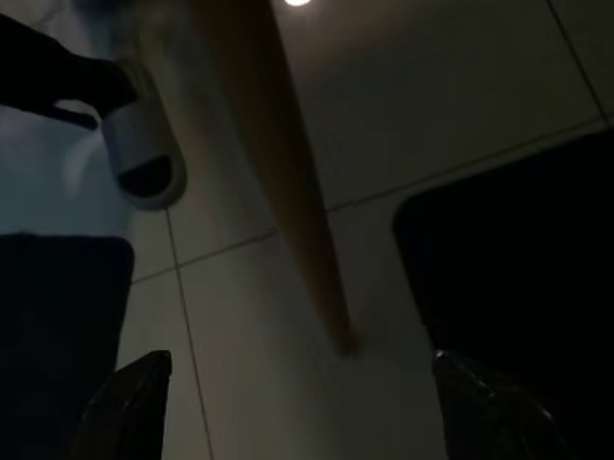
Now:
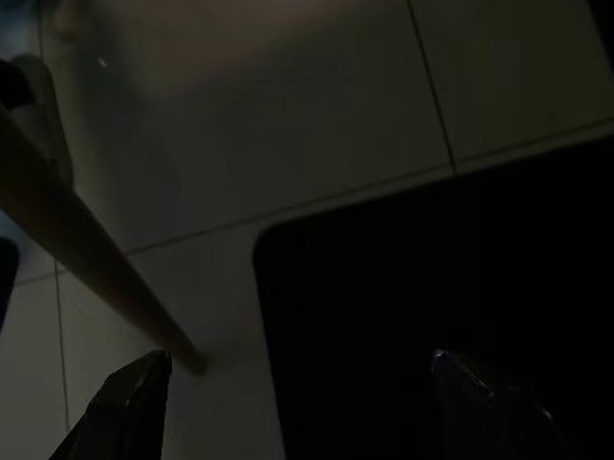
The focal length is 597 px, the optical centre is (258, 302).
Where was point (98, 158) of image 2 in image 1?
[211, 148]
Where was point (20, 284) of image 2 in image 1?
[139, 281]
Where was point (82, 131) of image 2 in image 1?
[191, 124]
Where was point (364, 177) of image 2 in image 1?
[506, 139]
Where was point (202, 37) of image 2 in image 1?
[309, 22]
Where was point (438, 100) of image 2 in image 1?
[576, 55]
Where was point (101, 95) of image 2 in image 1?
[208, 87]
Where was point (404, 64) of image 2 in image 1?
[532, 25]
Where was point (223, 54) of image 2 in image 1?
[333, 36]
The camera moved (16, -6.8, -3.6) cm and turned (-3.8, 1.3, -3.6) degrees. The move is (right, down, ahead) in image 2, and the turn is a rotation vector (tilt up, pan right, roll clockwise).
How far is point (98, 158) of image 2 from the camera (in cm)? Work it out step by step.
Match in image 1: (211, 148)
Lens distortion: small
Without the rotation = (211, 148) rotated by (3.8, -1.3, 3.6) degrees = (208, 101)
Parallax in x = 208 - 98 = 110 px
Pixels from centre = 208 - 258 = -50 px
Depth = (focal length * move right - pixels from centre * move ahead) / parallax = (597 * 16 - (-50) * (-3.6)) / 110 = (9552 - 180) / 110 = 9372 / 110 = 85.2 cm
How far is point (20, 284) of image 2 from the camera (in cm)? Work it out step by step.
Match in image 1: (139, 281)
Lens distortion: small
Without the rotation = (139, 281) rotated by (3.8, -1.3, 3.6) degrees = (127, 233)
Parallax in x = 127 - 20 = 107 px
Pixels from centre = 127 - 258 = -131 px
Depth = (focal length * move right - pixels from centre * move ahead) / parallax = (597 * 16 - (-131) * (-3.6)) / 107 = (9552 - 471.6) / 107 = 9080.4 / 107 = 84.9 cm
